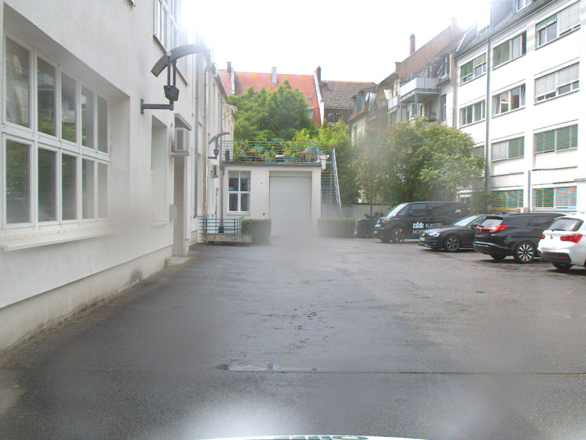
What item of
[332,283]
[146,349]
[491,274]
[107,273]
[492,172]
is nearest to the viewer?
[146,349]

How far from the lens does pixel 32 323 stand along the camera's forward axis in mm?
6059

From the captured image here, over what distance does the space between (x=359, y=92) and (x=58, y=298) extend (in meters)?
63.1

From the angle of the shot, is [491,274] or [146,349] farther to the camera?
[491,274]

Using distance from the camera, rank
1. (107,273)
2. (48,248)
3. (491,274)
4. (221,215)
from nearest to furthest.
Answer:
1. (48,248)
2. (107,273)
3. (491,274)
4. (221,215)

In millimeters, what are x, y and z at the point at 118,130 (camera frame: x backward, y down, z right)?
(-10032, -1444, -2969)

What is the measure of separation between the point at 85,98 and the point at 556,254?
1157 cm

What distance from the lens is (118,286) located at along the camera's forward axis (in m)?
9.48

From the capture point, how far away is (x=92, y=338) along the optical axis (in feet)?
20.3

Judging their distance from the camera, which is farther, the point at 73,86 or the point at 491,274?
the point at 491,274

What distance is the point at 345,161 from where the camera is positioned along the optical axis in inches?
1781

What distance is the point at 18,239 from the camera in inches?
244

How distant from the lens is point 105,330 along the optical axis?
21.9ft

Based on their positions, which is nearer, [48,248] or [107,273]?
[48,248]

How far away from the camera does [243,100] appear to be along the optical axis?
2662 inches

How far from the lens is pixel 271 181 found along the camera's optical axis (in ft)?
113

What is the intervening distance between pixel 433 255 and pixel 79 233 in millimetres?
13018

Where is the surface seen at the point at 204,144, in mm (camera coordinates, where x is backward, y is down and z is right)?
(-25101, -3046, -3744)

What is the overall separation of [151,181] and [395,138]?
99.8 ft

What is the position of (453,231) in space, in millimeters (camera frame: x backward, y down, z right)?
(-22169, 417, 5989)

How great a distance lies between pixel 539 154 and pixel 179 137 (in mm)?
27125

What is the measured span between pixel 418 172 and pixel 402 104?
18392mm

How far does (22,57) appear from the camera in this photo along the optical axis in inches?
279
